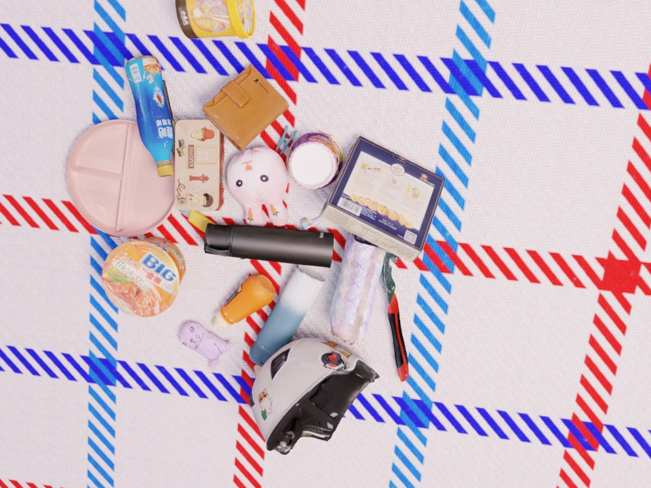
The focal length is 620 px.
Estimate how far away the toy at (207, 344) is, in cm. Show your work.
Opposite edges: (182, 323), (221, 355)
Physical size across the view ≈ 10.3 cm
Size in the image = √((221 - 182)² + (355 - 323)²) = 50 px
Distance = focal length · physical size / size in the image = 620 · 10.3 / 50 = 127.7 cm
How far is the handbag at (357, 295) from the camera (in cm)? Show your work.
Opposite edges: (366, 244), (343, 342)
Physical size across the view ≈ 18.8 cm
Size in the image = √((366 - 343)² + (342 - 244)²) = 101 px
Distance = focal length · physical size / size in the image = 620 · 18.8 / 101 = 115.4 cm
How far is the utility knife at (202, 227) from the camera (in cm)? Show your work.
Opposite edges: (180, 210), (237, 256)
Physical size across the view ≈ 14.4 cm
Size in the image = √((237 - 180)² + (256 - 210)²) = 73 px
Distance = focal length · physical size / size in the image = 620 · 14.4 / 73 = 122.3 cm
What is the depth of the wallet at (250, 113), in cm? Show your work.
Opposite edges: (220, 131), (270, 83)
Physical size across the view ≈ 12.6 cm
Size in the image = √((270 - 220)² + (131 - 83)²) = 69 px
Distance = focal length · physical size / size in the image = 620 · 12.6 / 69 = 113.2 cm
